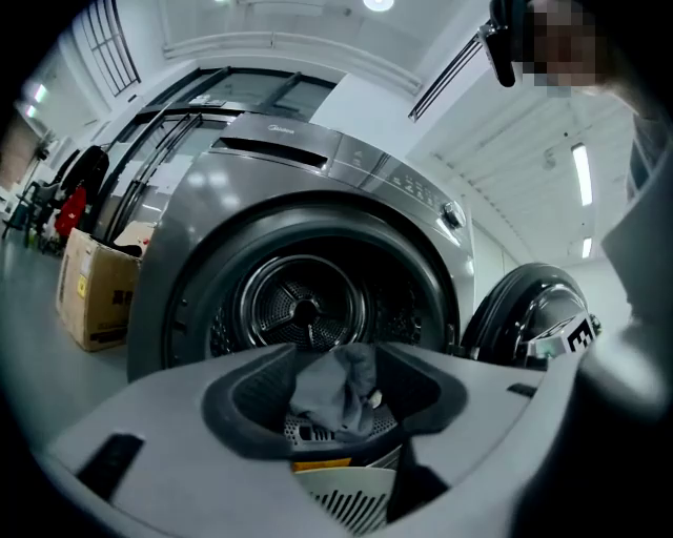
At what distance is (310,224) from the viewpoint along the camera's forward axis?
210 millimetres

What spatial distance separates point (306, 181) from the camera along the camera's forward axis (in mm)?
195

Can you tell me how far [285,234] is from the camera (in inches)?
7.75

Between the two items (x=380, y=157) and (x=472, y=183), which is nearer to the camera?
(x=380, y=157)

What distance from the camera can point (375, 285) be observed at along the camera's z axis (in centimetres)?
66.7

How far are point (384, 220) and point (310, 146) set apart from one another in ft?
0.549

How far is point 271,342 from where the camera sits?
0.578 metres

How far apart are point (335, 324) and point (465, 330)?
0.503m

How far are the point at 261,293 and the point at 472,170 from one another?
2874 mm

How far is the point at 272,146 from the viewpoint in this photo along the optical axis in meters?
0.196

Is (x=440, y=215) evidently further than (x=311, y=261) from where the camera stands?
No

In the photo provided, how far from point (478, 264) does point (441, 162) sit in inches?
62.23

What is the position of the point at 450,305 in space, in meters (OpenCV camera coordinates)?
(0.221, 0.072, 0.267)

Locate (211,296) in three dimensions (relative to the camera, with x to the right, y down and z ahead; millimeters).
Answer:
(-150, 34, 160)

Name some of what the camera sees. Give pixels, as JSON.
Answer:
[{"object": "garment", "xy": [338, 391]}]

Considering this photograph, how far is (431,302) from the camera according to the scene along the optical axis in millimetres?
258

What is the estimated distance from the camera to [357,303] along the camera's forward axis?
69.3cm

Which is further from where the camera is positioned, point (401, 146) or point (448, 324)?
point (401, 146)
